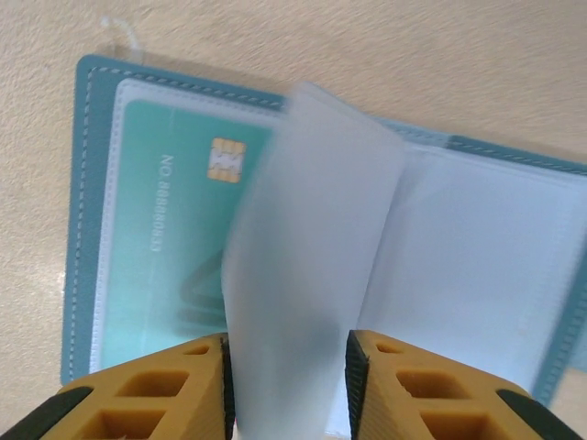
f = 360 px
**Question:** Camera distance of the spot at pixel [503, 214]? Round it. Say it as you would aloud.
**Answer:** Four inches

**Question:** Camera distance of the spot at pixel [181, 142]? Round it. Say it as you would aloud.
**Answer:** Four inches

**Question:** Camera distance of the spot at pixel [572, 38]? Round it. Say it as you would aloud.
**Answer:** Four inches

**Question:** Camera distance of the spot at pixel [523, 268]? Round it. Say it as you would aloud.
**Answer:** Four inches

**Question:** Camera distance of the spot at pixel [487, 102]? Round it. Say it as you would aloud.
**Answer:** Four inches

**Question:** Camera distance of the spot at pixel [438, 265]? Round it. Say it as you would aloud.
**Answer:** Four inches

